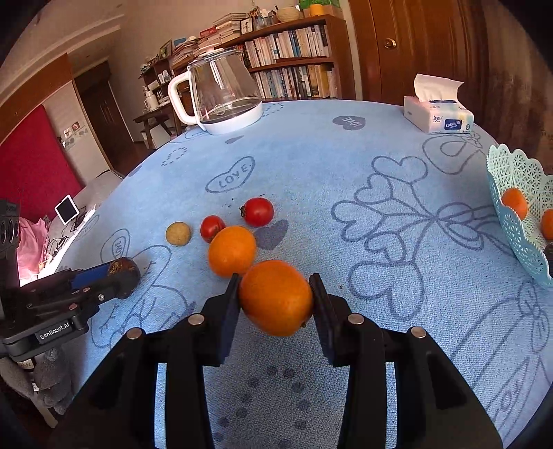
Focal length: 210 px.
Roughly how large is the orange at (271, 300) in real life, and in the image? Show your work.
Actual size: about 3.4 cm
Endpoints: (251, 320), (300, 273)
Apparent size = sqrt((300 - 251)^2 + (320 - 273)^2) = 68 px
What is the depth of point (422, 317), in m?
0.11
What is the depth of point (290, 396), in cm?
10.0
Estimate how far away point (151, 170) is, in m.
0.36
